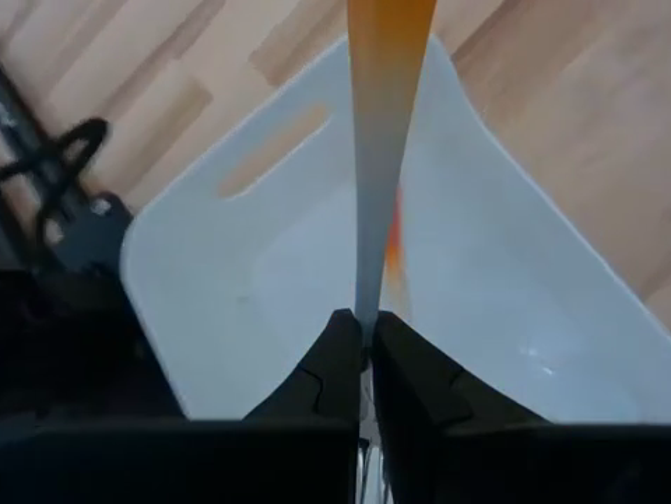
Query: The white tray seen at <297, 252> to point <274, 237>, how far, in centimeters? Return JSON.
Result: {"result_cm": 1.6}
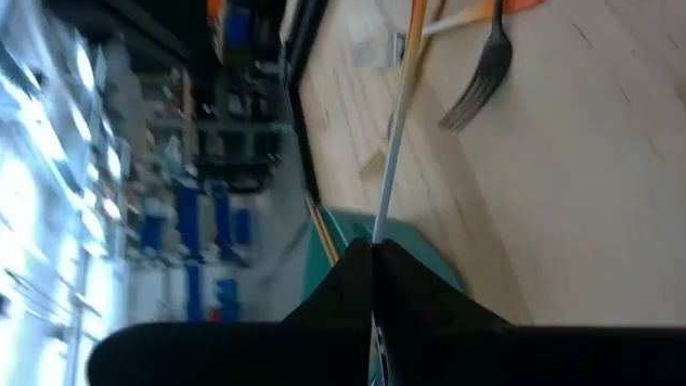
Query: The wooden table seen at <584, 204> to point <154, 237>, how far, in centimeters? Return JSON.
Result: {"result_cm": 452.2}
